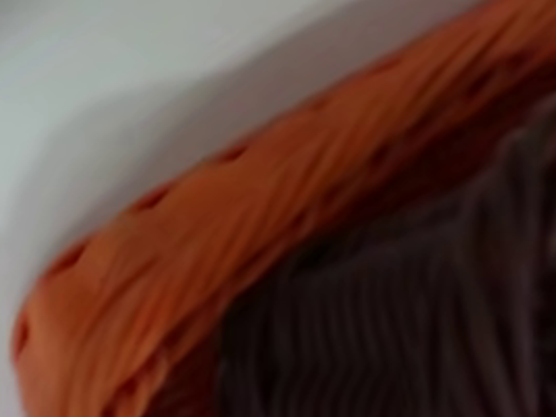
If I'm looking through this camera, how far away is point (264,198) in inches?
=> 10.0 in
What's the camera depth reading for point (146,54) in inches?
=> 11.6 in
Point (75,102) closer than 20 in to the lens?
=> Yes
